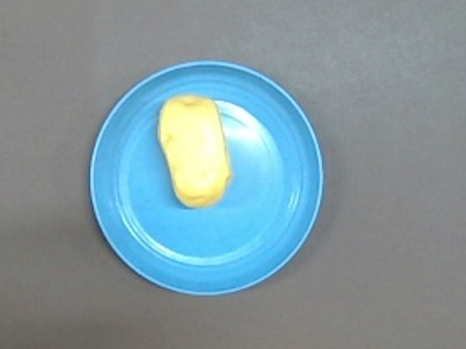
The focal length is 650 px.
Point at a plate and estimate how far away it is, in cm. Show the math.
Location: (222, 247)
Opposite edges: (207, 62), (207, 294)
Span in pixels = 294 - 62 = 232 px
Physical span ≈ 19.7 cm
Distance = focal length · physical span / span in pixels = 650 · 19.7 / 232 = 55.2 cm
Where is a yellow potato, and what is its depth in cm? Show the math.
Location: (188, 126)
Opposite edges: (182, 96), (207, 204)
Span in pixels = √((207 - 182)² + (204 - 96)²) = 111 px
Physical span ≈ 8.9 cm
Distance = focal length · physical span / span in pixels = 650 · 8.9 / 111 = 52.1 cm
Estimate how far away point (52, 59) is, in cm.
55.8
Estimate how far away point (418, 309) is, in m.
0.59
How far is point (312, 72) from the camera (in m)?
0.55
